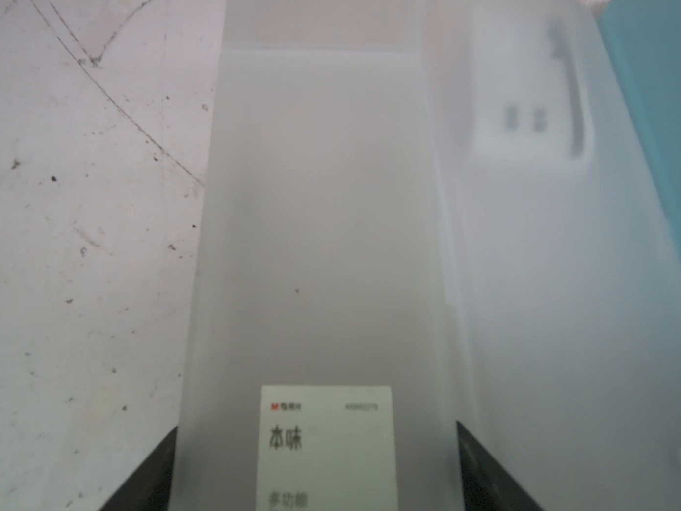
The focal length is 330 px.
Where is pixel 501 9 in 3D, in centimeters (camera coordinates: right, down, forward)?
(6.4, -9.2, 13.8)

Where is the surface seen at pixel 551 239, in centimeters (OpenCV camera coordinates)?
(6.7, -0.5, 11.2)

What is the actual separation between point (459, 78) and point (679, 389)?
11.1cm

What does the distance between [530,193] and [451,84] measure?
46 mm

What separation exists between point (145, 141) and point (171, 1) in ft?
0.229

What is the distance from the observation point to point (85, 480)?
94 mm

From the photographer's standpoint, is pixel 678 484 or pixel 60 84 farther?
pixel 60 84

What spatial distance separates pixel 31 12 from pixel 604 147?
24.1 centimetres

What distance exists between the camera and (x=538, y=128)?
0.123 metres

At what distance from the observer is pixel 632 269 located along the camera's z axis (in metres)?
0.112

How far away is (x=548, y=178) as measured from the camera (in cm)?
11.8

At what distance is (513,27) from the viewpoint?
0.136 metres

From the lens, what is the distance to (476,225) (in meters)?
0.110

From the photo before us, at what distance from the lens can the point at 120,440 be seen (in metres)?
0.098

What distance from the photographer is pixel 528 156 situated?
0.119 meters

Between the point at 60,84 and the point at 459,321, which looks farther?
the point at 60,84
